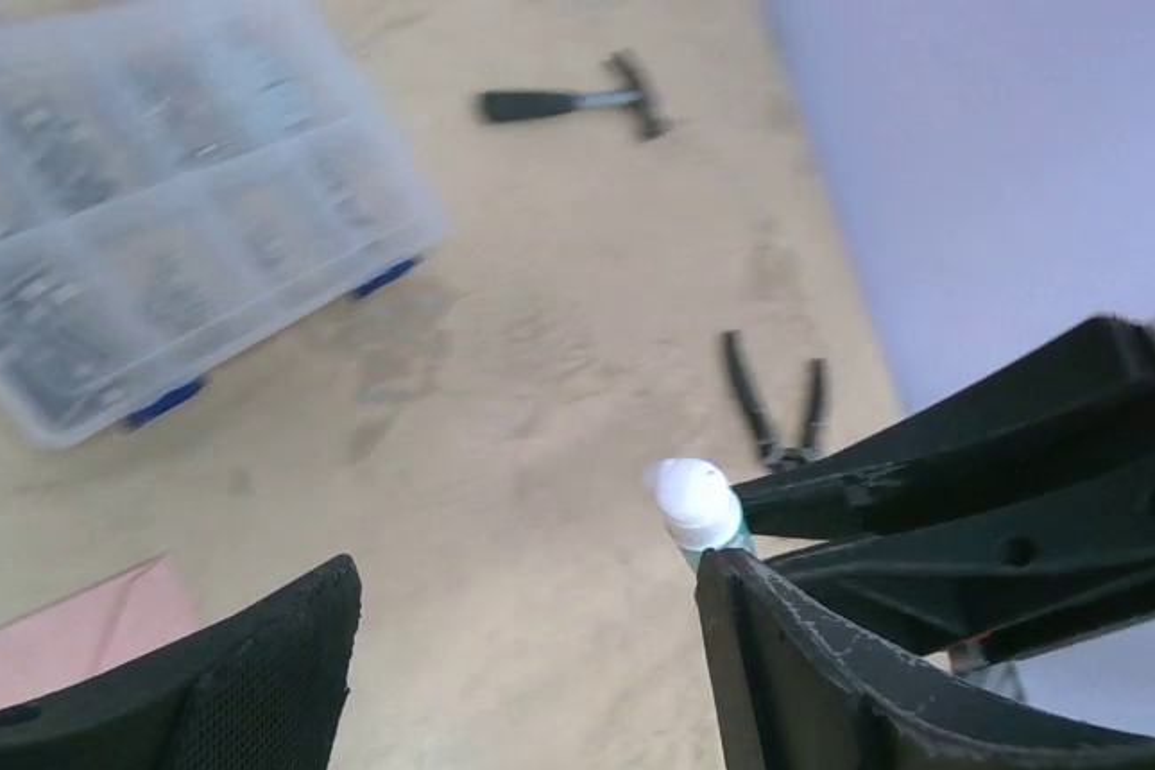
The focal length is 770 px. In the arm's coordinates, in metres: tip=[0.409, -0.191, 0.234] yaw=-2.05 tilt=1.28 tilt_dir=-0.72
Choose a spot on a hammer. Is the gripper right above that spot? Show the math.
Hammer: pixel (511, 106)
Going straight down, the gripper lands at: (211, 640)
Gap right in the image ≈ 0.117 m
Gap up in the image ≈ 0.329 m
Image right, in the arm's axes = (cos(yaw), sin(yaw)) = (cos(-2.05), sin(-2.05)) = (-0.461, -0.887)
Image up, in the arm's axes = (-sin(yaw), cos(yaw)) = (0.887, -0.461)
Move = gap right · image right + gap up · image up = 0.117 · (-0.461, -0.887) + 0.329 · (0.887, -0.461) = (0.238, -0.255) m
Target = tip + move = (0.409, -0.191) + (0.238, -0.255) = (0.647, -0.446) m
Length of the move = √(0.238² + (-0.255)²) = 0.349 m
Lined up (within 0.02 m)? 0.349 ≥ 0.02, so no
